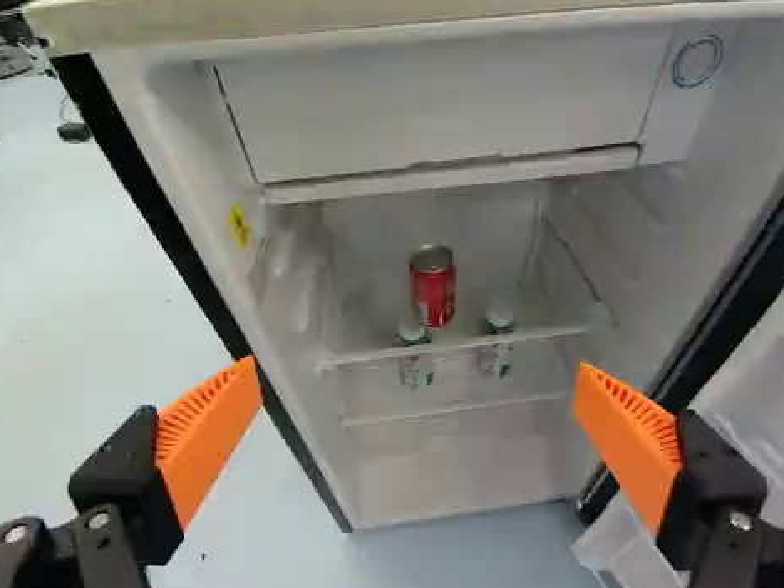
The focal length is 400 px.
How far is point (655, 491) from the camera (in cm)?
12.2
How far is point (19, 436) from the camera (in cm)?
85.6
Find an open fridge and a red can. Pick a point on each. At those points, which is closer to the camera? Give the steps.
Open fridge: at (458, 10), depth: about 19.6 cm
Red can: at (433, 285), depth: about 49.8 cm
Compare the depths: 19.6 < 49.8
Closer to the camera: open fridge
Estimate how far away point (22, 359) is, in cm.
101.5
